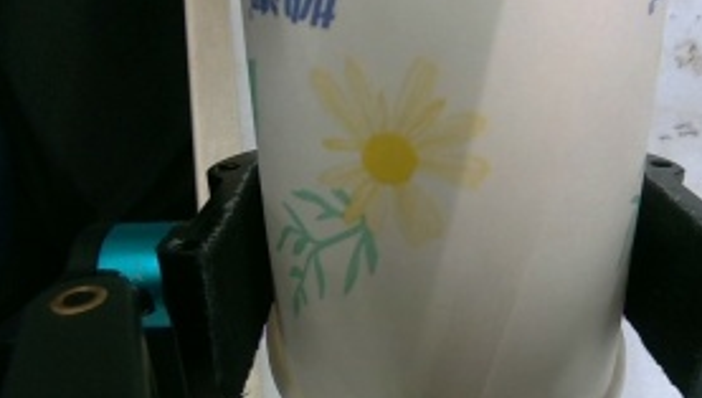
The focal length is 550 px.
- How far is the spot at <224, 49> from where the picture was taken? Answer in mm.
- Looks like 200 mm.
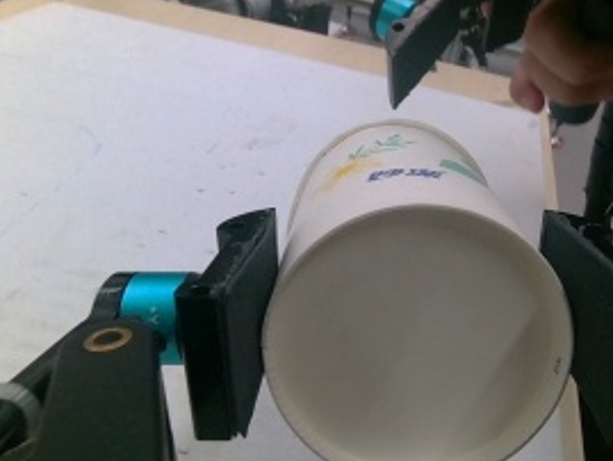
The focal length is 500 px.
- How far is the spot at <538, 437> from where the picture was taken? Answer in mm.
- Looks like 208 mm.
